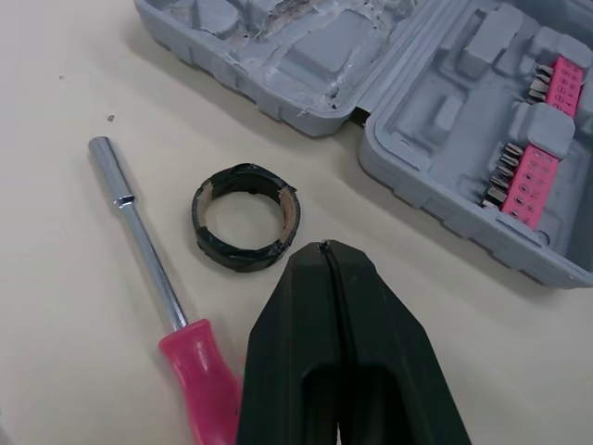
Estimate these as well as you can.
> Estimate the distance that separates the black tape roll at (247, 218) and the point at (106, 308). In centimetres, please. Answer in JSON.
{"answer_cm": 6.1}
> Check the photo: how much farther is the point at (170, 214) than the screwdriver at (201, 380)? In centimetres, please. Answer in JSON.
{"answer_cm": 3.1}
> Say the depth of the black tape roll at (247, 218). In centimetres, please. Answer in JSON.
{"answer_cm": 14.9}
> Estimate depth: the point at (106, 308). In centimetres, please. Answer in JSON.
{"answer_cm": 12.8}
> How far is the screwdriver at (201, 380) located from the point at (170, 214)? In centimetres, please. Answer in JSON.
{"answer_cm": 6.5}
